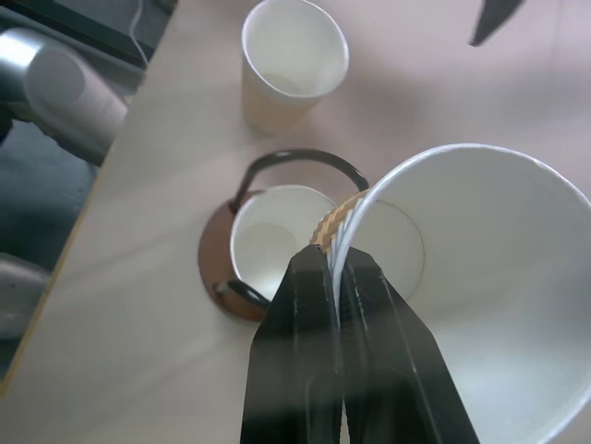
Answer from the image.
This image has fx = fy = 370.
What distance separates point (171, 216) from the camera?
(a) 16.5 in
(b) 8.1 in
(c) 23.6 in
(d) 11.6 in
d

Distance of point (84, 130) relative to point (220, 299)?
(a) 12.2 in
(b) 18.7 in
a

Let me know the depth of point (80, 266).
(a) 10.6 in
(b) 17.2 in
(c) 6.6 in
a

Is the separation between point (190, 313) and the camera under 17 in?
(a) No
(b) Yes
b

